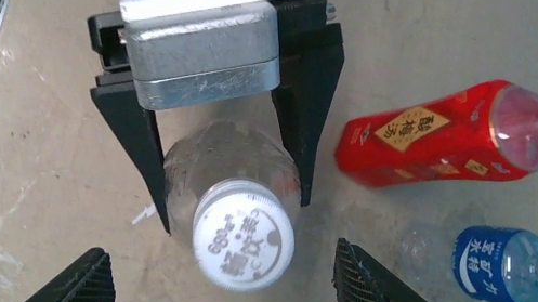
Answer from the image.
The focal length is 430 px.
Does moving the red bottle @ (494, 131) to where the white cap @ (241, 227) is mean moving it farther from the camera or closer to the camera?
closer
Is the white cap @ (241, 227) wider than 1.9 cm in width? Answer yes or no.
yes
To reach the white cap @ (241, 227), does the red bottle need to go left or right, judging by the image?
left
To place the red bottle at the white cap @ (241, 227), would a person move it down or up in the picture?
down
